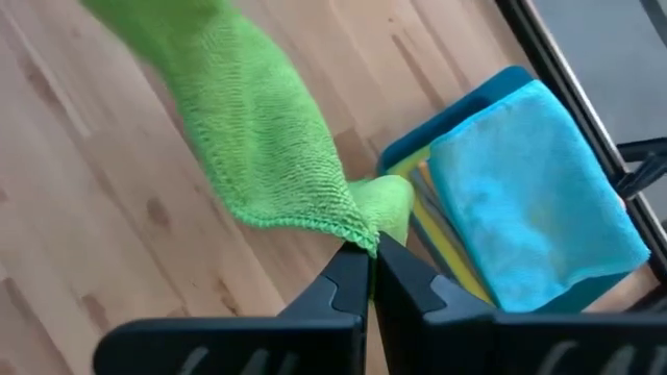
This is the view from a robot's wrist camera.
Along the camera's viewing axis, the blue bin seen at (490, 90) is 0.34 meters out.
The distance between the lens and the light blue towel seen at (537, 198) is 0.32 meters.
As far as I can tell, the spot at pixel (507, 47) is 0.42 meters from the camera.
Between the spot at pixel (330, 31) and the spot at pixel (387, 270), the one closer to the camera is the spot at pixel (387, 270).
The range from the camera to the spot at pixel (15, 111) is 0.36 meters.
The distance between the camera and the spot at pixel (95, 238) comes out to 0.36 meters.
